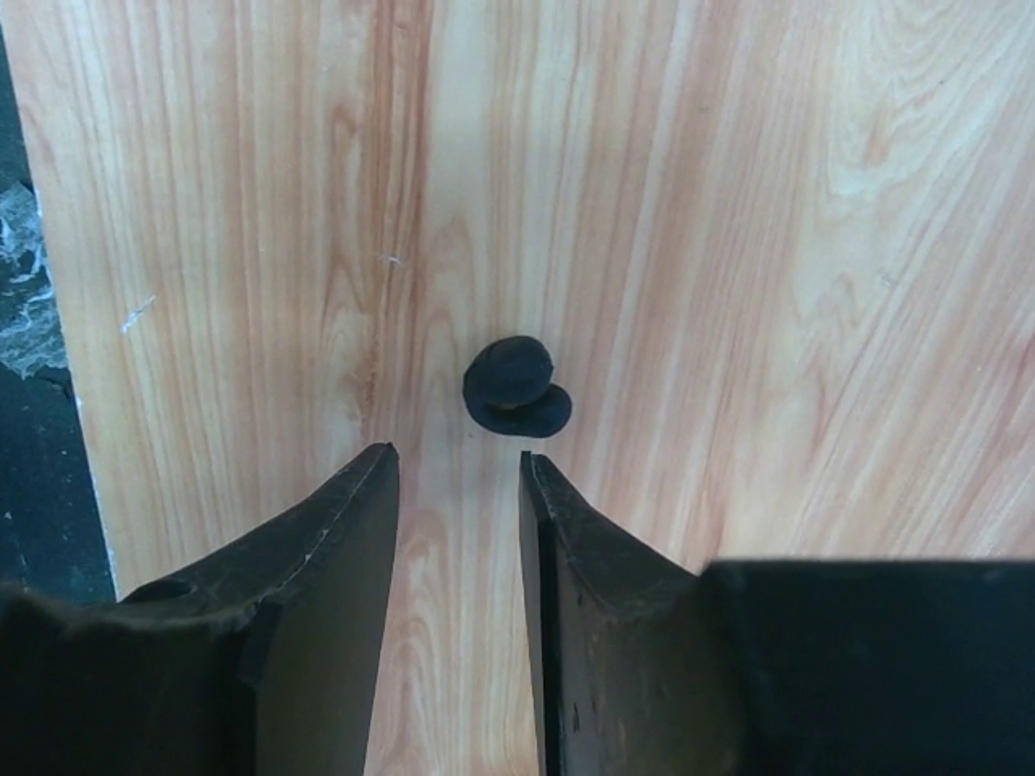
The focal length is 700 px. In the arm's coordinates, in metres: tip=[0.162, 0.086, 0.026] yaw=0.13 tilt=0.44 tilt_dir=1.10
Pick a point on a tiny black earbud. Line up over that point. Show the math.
Tiny black earbud: at (516, 403)
Spot straight below the gripper: (438, 423)
Error right in the image ≈ 0.017 m
Error up in the image ≈ 0.008 m
Image right, in the arm's axes = (cos(yaw), sin(yaw)) = (cos(0.13), sin(0.13)) = (0.992, 0.130)
Image up, in the arm's axes = (-sin(yaw), cos(yaw)) = (-0.130, 0.992)
Move = error right × image right + error up × image up = 0.017 × (0.992, 0.130) + 0.008 × (-0.130, 0.992) = (0.016, 0.010) m
New position = tip + move = (0.162, 0.086) + (0.016, 0.010) = (0.178, 0.096) m
Distance to move = √(0.016² + 0.010²) = 0.019 m
Lined up already (within 0.02 m)? 0.019 < 0.02, so yes
